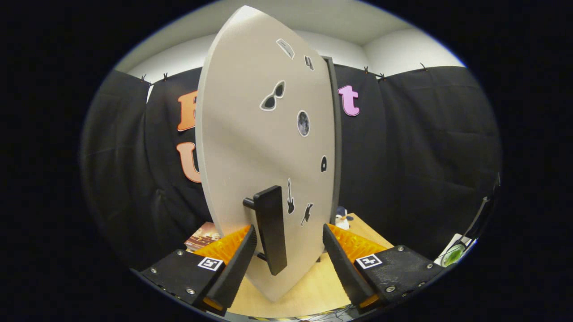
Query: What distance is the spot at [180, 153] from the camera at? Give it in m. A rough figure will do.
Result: Maybe 0.69 m.
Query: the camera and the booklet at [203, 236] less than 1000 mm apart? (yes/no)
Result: yes
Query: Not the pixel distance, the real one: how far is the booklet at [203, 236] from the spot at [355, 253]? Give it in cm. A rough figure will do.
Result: Approximately 76 cm.
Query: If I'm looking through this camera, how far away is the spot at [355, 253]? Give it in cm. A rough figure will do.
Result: Depth: 8 cm.
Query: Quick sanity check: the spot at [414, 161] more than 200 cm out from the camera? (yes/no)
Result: no
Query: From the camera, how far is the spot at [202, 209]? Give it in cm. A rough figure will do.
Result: The spot at [202, 209] sits about 77 cm away.
